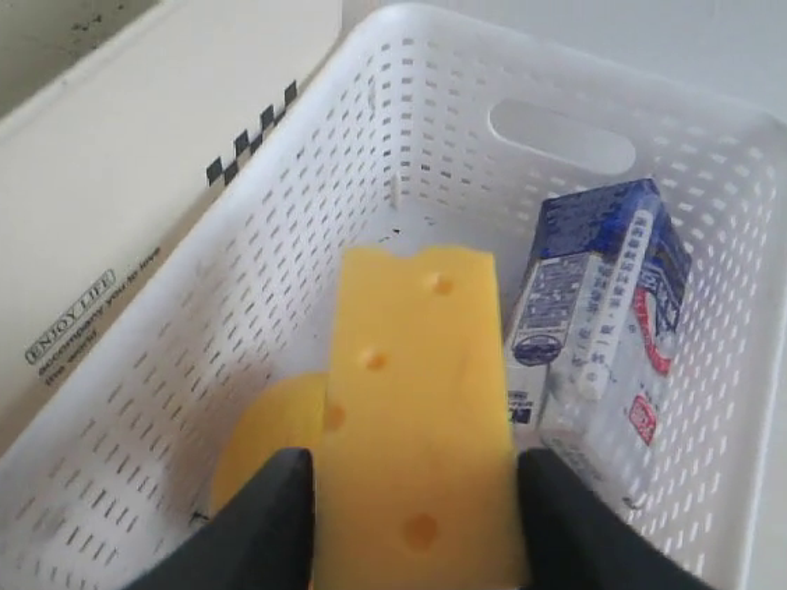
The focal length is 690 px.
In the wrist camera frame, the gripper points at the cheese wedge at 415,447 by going up.
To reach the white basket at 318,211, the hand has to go left.
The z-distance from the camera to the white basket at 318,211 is 241 millimeters.
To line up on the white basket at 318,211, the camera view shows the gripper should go up.
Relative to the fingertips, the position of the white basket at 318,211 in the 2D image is higher.
